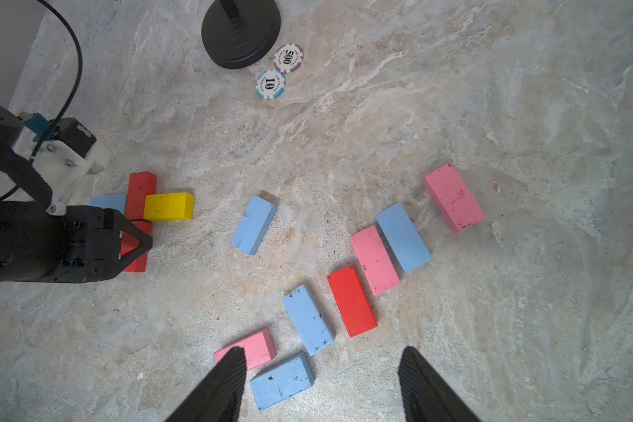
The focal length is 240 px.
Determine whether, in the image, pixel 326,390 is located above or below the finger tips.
Below.
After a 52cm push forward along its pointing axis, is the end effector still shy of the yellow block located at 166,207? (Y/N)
N.
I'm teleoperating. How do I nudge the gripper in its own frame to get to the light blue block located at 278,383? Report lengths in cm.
Left by 4.3cm; down by 15.9cm; forward by 8.5cm.
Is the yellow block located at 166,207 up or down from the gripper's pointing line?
Down.
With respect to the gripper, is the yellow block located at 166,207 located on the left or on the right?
Left.
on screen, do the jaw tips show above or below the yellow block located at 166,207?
Below.
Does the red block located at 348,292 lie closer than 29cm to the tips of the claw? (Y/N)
Y.
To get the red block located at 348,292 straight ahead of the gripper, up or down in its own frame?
Down.
